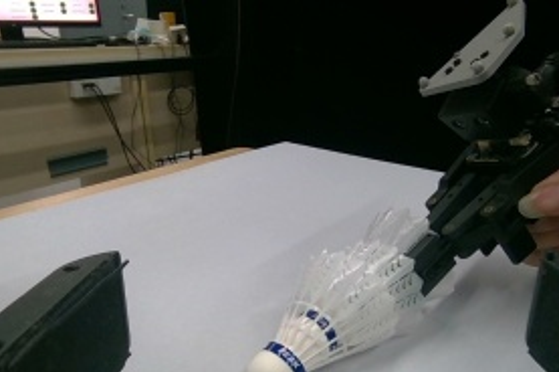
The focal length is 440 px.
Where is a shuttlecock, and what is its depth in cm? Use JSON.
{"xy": [358, 300], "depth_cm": 23.7}
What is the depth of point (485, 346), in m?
0.254
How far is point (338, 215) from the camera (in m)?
0.439
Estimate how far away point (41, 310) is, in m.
0.066
